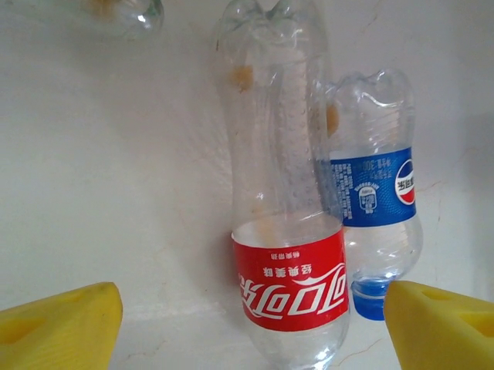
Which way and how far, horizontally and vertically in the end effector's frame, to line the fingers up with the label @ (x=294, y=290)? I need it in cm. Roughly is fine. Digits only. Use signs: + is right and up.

(2, -4)

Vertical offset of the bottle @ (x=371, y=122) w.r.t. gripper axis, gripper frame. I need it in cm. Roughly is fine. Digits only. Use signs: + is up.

3

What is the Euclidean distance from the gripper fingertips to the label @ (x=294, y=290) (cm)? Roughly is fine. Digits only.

6

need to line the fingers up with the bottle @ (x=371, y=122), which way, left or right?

right

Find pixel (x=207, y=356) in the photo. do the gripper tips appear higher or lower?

higher

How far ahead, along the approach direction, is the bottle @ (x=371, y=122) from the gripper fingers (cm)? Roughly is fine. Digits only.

10

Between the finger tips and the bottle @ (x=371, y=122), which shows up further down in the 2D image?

the finger tips

